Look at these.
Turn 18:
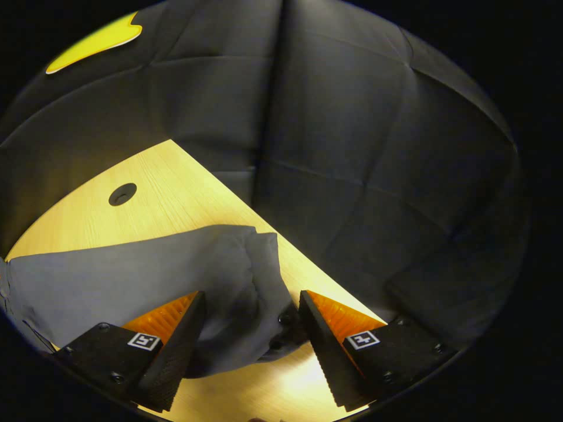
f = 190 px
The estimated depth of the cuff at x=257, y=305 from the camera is 13.5 cm.
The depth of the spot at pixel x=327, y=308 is 10.8 cm.
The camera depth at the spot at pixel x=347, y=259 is 55.0 cm.
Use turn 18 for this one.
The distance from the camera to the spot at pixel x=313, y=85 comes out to 31.4 cm.
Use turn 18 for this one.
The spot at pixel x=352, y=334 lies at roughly 7.4 cm from the camera.
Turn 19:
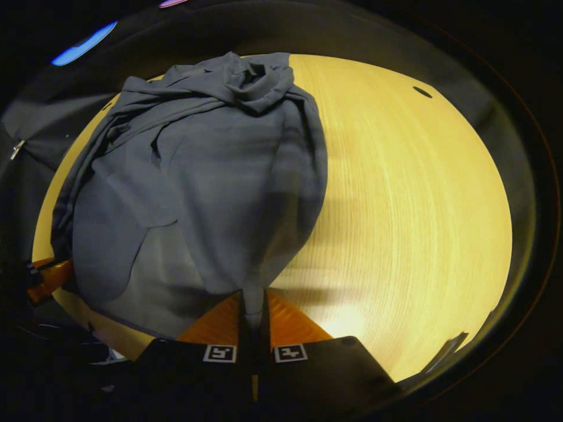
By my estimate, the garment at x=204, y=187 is 17.0 cm from the camera.
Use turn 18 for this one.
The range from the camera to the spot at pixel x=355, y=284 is 58.4 cm.
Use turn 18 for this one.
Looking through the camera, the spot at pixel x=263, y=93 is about 37.5 cm away.
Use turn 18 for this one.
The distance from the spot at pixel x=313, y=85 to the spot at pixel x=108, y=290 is 50.9 cm.
